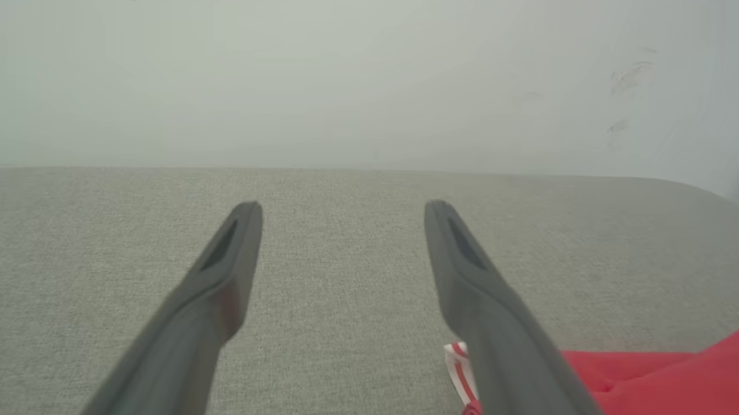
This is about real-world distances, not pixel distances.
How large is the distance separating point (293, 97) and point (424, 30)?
0.746 feet

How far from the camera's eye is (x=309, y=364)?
0.816 feet

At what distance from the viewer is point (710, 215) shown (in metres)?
0.509

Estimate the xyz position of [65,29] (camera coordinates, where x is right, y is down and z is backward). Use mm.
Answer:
(-412, -240, -521)

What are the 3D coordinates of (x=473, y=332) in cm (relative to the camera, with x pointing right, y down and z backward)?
(1.9, 2.3, -7.8)

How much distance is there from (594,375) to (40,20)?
2.368 ft

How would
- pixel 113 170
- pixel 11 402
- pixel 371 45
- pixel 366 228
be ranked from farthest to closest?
pixel 371 45 > pixel 113 170 > pixel 366 228 > pixel 11 402

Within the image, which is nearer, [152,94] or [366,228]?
[366,228]

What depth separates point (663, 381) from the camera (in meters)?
0.244

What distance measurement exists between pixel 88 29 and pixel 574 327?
0.663m

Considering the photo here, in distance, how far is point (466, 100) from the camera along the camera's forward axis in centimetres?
70.4

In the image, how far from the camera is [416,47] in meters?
0.636

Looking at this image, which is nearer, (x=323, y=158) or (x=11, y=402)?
(x=11, y=402)

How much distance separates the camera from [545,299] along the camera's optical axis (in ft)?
1.066

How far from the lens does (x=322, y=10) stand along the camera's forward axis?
0.579 metres

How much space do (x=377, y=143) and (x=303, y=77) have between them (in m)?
0.169

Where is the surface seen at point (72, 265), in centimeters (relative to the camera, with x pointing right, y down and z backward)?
(-21.3, 4.2, -28.7)

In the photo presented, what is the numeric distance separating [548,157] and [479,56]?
26.4cm

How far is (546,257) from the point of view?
37.4cm

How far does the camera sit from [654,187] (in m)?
0.571

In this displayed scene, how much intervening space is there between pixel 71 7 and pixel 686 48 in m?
1.012

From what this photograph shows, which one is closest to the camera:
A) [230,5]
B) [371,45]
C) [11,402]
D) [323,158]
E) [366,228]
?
[11,402]

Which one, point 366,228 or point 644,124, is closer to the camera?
point 366,228
